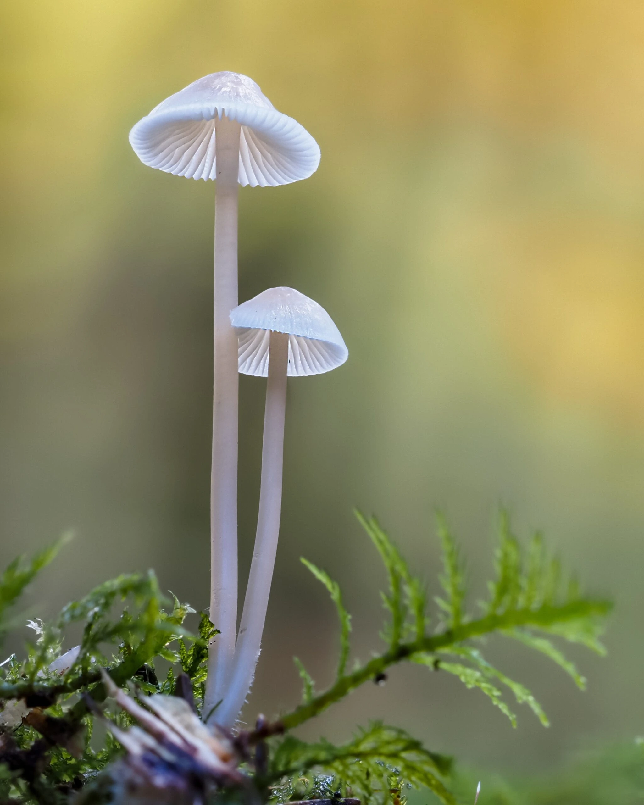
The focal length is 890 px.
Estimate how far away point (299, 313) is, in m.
0.055
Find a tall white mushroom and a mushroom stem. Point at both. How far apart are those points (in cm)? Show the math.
Tall white mushroom: pixel (231, 158), depth ≈ 5.8 cm
Mushroom stem: pixel (224, 414), depth ≈ 5.6 cm
Difference across the image ≈ 1.7 cm
Depth difference = 5.8 - 5.6 = 0.2 cm
Distance = √(difference across the image² + depth difference²) = √(1.7² + 0.2²) = 1.7 cm
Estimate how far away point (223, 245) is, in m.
0.057
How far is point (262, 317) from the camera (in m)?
0.054
